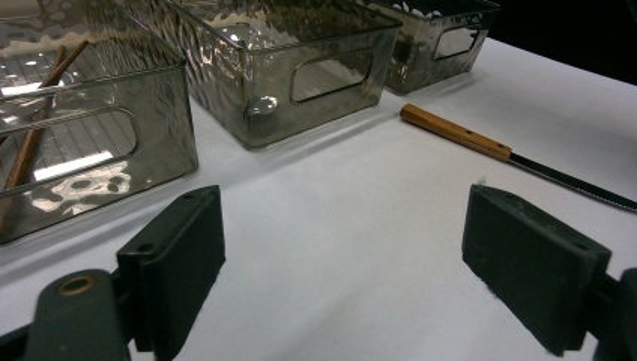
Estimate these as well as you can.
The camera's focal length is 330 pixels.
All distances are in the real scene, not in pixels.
Input: How far is it from point <39, 276> over to point <191, 250>?
Output: That's roughly 13.8 cm.
Input: how far point <588, 158> from point <163, 286>
Output: About 36.2 cm.
Input: How far is point <191, 250> from where the picture was taken?
Output: I'd estimate 7.5 cm.
